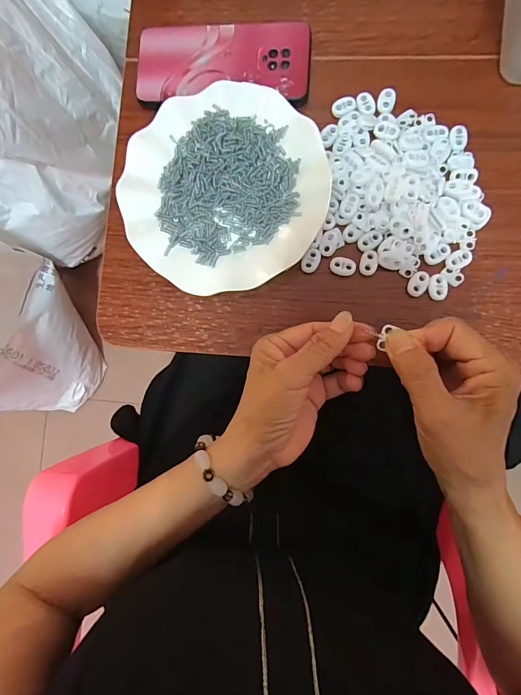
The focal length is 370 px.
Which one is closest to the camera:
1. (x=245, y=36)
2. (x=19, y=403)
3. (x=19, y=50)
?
(x=245, y=36)

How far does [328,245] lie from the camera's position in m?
0.330

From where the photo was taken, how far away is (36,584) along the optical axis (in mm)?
271

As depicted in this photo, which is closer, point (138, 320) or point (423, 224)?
point (423, 224)

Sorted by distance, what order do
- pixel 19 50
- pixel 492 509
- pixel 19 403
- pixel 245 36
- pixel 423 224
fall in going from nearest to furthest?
1. pixel 492 509
2. pixel 423 224
3. pixel 245 36
4. pixel 19 50
5. pixel 19 403

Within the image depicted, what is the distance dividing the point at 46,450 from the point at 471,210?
0.952 metres

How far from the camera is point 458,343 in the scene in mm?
235

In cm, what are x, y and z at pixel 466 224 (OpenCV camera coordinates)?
(17.7, -10.6, 31.4)

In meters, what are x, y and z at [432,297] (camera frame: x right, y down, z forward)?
(0.150, -0.044, 0.321)

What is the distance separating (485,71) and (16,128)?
568 mm

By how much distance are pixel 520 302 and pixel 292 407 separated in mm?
232

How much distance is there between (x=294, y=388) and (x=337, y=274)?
13.9 centimetres

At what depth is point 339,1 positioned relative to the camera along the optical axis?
1.186 feet

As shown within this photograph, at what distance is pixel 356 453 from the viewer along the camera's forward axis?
45.5 centimetres

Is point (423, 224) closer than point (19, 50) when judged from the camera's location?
Yes

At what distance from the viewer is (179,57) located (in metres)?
0.352

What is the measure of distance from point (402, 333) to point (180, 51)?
343 mm

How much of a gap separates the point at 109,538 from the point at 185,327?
183 millimetres

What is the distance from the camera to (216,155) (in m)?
0.336

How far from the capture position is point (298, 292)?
13.24 inches

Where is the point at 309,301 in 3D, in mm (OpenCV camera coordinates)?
(45, -43, 335)

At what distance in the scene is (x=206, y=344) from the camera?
343 mm

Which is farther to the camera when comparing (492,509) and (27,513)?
(27,513)
